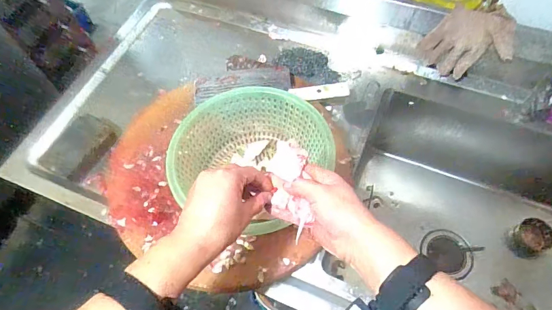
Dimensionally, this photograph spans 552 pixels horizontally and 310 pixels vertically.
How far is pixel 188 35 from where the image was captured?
87.4cm

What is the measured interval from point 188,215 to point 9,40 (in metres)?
1.21

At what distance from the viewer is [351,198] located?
1.269 ft

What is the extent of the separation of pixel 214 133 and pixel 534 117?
0.60 metres

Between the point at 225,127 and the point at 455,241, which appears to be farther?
the point at 455,241

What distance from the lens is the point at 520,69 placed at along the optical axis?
2.279 feet

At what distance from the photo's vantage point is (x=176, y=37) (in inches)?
34.29

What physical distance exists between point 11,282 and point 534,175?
1.66m

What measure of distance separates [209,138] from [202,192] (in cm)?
27.0

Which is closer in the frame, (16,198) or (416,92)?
(416,92)

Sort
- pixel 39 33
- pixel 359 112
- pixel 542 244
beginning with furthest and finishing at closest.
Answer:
1. pixel 39 33
2. pixel 542 244
3. pixel 359 112

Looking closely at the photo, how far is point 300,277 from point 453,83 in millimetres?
498

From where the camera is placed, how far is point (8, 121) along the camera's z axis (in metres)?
1.27

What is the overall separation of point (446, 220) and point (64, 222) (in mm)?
1336

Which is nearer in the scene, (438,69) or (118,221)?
(118,221)

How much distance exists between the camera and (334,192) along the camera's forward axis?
0.39 m

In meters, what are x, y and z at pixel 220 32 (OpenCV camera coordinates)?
(-0.128, -0.282, 0.875)

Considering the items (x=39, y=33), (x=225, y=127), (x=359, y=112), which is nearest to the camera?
(x=225, y=127)

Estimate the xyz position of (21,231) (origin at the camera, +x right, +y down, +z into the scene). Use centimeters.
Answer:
(-92.0, 27.7, 137.1)

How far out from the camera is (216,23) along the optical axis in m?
0.89

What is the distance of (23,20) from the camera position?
1.25m

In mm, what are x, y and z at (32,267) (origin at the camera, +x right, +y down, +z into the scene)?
(-897, 415, 1399)

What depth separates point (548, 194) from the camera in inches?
33.96
